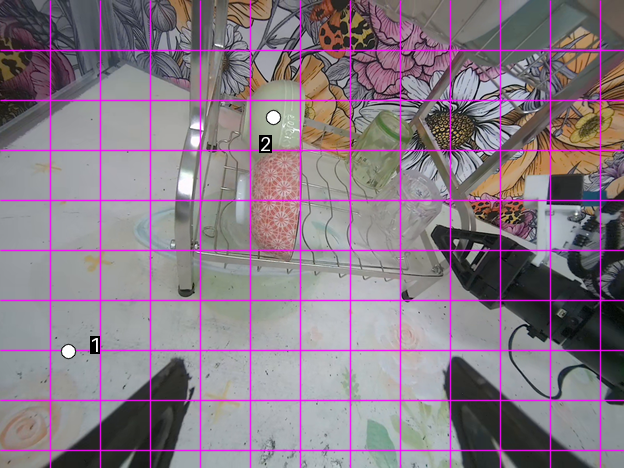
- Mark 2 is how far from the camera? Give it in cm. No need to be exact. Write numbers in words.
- twenty-six centimetres
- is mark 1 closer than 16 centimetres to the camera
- no
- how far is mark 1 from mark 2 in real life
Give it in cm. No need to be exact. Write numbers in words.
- twenty-seven centimetres
